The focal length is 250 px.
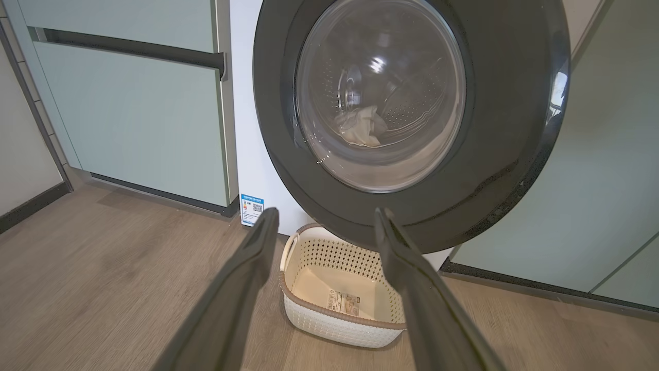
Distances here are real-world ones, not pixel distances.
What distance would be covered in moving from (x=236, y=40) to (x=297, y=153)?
24.4 cm

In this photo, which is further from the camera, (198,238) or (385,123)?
(198,238)

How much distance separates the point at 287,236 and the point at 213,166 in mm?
292

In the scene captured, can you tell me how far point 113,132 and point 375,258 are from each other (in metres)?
0.763

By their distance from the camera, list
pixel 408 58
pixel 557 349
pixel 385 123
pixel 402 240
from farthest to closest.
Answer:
pixel 557 349 → pixel 385 123 → pixel 408 58 → pixel 402 240

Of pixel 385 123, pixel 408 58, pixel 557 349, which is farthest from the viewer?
pixel 557 349

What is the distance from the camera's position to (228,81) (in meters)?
0.528

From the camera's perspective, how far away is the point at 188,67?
1.691 ft

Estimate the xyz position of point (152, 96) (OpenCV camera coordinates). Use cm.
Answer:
(-40.7, -18.9, 56.8)

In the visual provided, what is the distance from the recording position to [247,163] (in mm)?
621

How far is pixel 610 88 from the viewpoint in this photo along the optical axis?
40.4cm

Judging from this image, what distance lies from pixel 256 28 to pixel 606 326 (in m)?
1.161

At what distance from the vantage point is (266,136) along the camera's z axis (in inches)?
21.43

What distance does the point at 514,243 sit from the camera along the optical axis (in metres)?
0.614

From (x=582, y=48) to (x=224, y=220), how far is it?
0.902 meters

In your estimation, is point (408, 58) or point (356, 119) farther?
point (356, 119)

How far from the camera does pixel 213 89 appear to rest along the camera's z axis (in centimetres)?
53.3

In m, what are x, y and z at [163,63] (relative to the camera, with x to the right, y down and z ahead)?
(-0.350, -0.243, 0.521)

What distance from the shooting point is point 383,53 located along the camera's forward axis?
1.492 feet

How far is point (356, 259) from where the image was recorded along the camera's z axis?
669 millimetres

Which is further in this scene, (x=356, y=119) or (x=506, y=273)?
(x=506, y=273)

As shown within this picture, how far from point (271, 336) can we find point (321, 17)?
63.5cm

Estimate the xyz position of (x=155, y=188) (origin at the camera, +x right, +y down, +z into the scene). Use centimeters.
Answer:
(-51.8, 2.9, 74.1)
